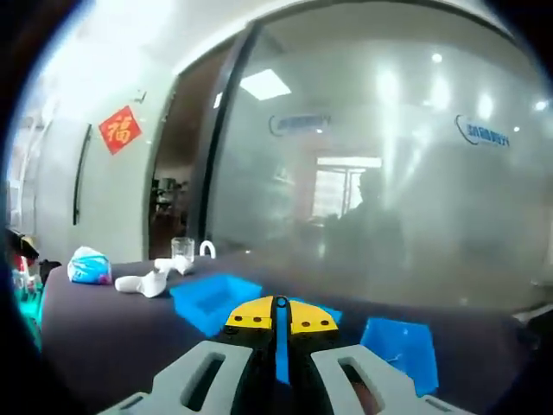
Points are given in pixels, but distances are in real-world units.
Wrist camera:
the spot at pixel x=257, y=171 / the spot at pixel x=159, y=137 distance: 1.274 m
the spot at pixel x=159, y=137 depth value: 1.217 m
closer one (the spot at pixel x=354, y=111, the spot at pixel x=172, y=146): the spot at pixel x=354, y=111
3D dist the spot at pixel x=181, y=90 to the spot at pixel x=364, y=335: 1.877 m
